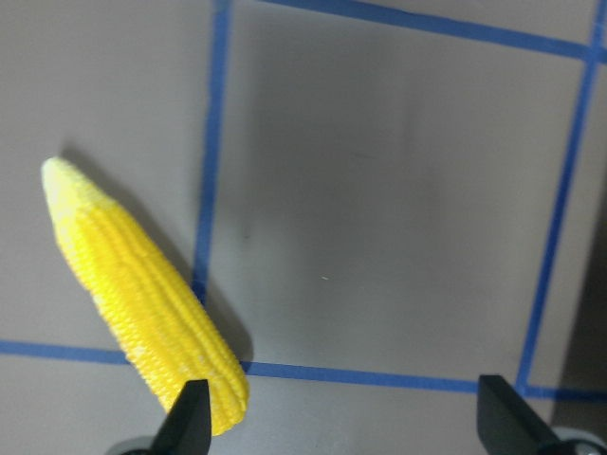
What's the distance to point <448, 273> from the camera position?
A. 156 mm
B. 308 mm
B.
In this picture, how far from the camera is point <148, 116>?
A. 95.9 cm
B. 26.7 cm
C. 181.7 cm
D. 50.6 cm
B.
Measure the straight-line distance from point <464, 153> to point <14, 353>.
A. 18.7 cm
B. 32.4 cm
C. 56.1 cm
B.
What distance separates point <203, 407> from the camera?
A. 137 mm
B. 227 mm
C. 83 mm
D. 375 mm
A.
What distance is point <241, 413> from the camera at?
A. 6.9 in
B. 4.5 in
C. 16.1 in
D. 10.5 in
D.
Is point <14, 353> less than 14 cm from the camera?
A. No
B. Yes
A.
